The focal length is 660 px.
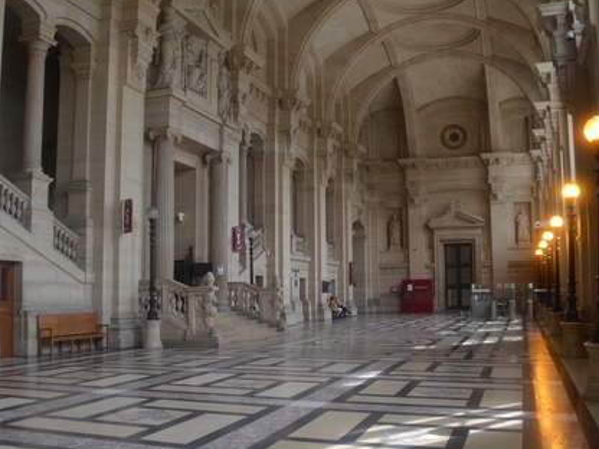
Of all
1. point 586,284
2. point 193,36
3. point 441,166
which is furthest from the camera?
point 441,166

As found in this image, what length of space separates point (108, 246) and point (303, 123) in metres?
16.8

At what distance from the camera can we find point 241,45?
23503mm

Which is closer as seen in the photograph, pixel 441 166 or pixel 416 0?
pixel 416 0

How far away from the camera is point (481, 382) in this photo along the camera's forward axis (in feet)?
32.7

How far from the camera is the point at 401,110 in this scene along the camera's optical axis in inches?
1764

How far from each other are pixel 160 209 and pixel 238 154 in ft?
20.0

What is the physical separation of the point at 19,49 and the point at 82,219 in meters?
7.46

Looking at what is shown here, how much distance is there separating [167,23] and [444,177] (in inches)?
1117

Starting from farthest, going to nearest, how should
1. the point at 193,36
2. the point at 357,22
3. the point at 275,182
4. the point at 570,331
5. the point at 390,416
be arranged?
the point at 357,22
the point at 275,182
the point at 193,36
the point at 570,331
the point at 390,416

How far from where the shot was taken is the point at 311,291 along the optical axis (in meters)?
32.1

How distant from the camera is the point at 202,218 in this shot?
76.5 ft

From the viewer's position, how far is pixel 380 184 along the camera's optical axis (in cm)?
4503

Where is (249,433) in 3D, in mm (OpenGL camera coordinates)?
(-478, -2012, -6351)

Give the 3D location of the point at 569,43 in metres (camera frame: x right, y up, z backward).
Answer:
(6.58, 4.41, -16.47)

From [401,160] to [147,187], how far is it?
87.3 ft

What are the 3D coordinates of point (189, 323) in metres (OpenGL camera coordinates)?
(-2.80, -2.51, -16.74)

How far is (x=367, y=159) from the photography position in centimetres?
4486

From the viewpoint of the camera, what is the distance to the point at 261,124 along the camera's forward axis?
27.6 m

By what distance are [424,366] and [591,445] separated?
6.26 metres

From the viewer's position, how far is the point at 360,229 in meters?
43.6

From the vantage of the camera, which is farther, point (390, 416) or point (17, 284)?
point (17, 284)

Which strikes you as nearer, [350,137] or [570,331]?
[570,331]
